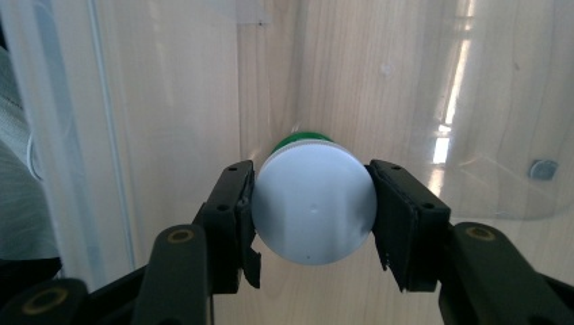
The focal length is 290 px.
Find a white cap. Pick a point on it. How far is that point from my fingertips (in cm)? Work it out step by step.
Where the fingertips would meet: at (309, 185), depth ≈ 11.2 cm
White cap: at (313, 206), depth ≈ 8.9 cm
Ahead = object depth − fingertip depth = 8.9 − 11.2 = -2.3 cm
Right of the fingertips ≈ -0.1 cm
Down from the fingertips ≈ 0.5 cm
Distance = √(ahead² + right² + down²) = √((-2.3)² + (-0.1)² + 0.5²) = 2.4 cm
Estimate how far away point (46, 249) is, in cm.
27.8
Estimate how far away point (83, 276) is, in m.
0.18
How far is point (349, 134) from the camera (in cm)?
14.3
